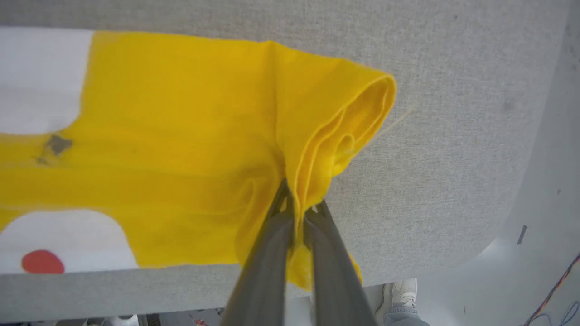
the point at (59,289) z distance from camera = 14.0 cm
depth reading for the point at (151,59) = 10.3 cm
sensor-to-point at (395,166) distance = 16.9 cm
distance between the point at (151,59) and the point at (168,141) = 3.9 cm
the point at (254,83)/the point at (441,109) closer to camera = the point at (254,83)
range the point at (59,289) to the point at (441,109) = 29.5 cm
the point at (148,54) z distance from camera = 10.3 cm
